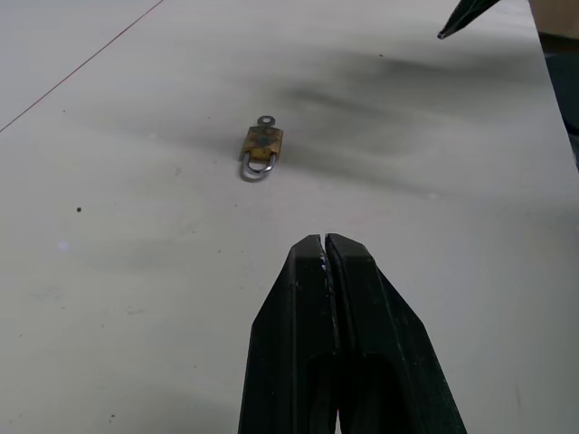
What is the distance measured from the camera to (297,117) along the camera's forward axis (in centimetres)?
25.2

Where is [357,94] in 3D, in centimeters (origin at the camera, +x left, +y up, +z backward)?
(-5.2, 9.6, -27.3)

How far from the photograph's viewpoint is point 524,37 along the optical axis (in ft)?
1.151

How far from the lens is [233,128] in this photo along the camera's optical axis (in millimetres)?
242

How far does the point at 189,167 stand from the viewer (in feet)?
0.716

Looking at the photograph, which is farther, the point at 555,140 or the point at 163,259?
the point at 555,140

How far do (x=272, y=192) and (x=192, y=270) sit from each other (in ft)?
0.216

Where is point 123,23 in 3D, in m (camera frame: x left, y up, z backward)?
(0.159, 0.189, -0.338)

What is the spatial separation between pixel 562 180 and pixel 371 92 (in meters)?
0.144

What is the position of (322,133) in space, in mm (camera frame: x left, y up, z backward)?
(-22, 58, -243)

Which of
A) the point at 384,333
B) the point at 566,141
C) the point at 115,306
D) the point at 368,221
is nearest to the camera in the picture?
the point at 384,333

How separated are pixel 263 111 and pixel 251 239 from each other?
4.34 inches

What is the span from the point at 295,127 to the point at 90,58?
7.64 inches

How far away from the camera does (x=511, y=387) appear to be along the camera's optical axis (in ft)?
0.485

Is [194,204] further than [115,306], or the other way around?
[194,204]

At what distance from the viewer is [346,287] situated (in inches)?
2.72

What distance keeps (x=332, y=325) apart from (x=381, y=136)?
0.667ft

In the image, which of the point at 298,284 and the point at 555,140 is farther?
the point at 555,140

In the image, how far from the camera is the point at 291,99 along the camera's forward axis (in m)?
0.265

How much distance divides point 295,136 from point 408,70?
133 mm

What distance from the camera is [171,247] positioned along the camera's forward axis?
182mm

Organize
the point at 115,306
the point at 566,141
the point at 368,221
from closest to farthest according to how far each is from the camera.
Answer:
the point at 115,306
the point at 368,221
the point at 566,141

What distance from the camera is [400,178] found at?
0.724 feet
